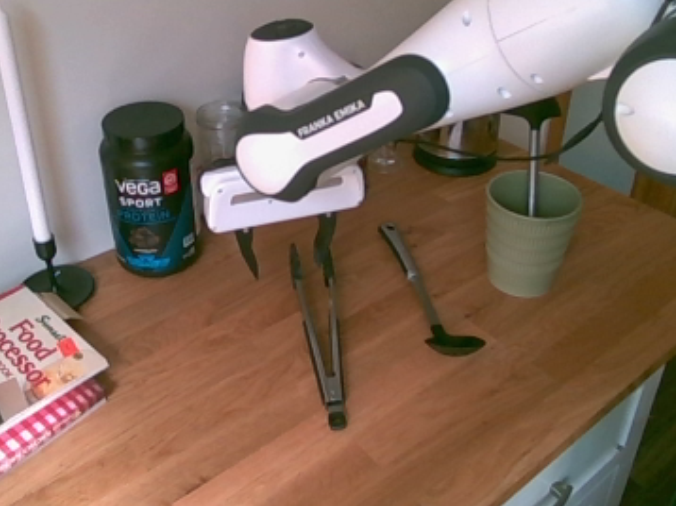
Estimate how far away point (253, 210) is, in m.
0.92
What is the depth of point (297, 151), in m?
0.69
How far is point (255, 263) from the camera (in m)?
0.98
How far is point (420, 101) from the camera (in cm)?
59.4
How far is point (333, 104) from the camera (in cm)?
64.7
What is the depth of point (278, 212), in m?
0.93
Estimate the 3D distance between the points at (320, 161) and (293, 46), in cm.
15.9
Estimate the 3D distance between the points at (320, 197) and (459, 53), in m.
0.38
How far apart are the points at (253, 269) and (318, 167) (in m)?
0.33
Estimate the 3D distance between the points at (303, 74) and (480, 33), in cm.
25.6
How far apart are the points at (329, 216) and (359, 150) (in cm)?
32.2
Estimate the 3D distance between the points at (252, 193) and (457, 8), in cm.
39.1
